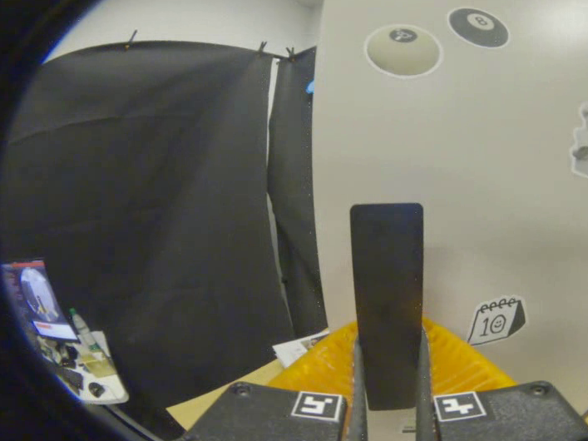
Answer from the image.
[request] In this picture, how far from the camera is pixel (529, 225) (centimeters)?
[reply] About 11.1 cm from the camera.
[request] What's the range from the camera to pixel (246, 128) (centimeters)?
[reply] Its depth is about 122.5 cm.
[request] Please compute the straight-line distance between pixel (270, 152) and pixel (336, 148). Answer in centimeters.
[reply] Best guess: 123.0 cm.
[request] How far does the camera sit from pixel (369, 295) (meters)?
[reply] Close to 0.115 m.
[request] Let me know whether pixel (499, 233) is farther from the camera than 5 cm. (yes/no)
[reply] yes
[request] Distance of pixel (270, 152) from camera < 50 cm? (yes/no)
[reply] no
